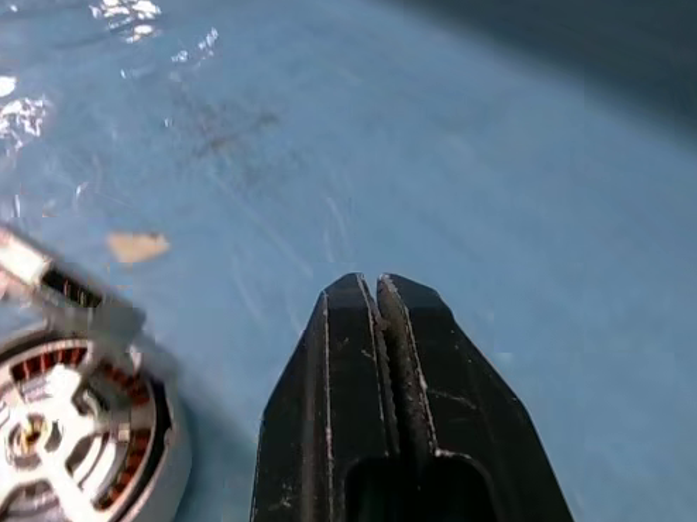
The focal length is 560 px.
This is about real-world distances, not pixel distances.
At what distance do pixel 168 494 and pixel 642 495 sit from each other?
0.153 m

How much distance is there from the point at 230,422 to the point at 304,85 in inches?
9.29

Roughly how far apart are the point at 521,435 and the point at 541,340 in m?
0.171

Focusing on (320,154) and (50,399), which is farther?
(320,154)

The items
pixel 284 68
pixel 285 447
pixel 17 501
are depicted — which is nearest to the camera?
pixel 285 447

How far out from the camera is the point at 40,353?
0.629 ft

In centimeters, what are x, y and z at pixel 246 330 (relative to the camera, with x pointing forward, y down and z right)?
(23.6, 3.0, -4.4)

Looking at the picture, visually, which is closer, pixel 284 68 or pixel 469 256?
pixel 469 256

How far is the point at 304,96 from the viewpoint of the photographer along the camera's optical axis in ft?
1.155

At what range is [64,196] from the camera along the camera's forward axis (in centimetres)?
29.8

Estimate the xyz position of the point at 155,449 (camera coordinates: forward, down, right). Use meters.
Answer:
(0.177, 0.061, -0.062)

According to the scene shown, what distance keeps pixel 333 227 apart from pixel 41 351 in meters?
0.141

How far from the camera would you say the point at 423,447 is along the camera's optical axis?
0.205 feet

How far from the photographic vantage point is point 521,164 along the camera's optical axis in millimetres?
300

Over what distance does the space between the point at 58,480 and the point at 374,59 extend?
0.315 metres

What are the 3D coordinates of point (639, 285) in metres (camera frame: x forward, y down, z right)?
(0.245, 0.010, 0.123)

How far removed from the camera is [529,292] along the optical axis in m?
0.243

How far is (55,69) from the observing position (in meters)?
0.389

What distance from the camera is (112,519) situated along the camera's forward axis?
162mm

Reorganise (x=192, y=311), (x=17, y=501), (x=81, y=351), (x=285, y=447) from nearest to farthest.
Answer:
(x=285, y=447)
(x=17, y=501)
(x=81, y=351)
(x=192, y=311)

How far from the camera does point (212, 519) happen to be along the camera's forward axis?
182 mm

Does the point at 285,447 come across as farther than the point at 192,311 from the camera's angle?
No
